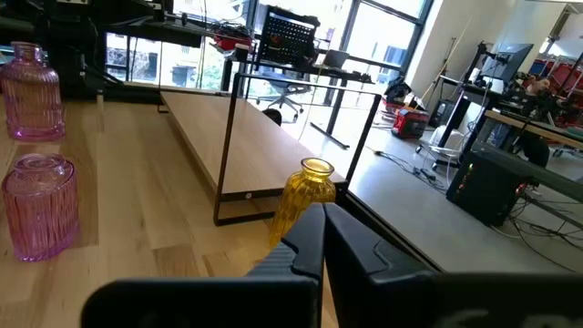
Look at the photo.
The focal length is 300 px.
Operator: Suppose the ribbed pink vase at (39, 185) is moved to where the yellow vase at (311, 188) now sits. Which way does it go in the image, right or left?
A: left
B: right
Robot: B: right
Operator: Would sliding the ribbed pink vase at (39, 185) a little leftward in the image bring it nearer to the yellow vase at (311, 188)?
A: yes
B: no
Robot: B: no
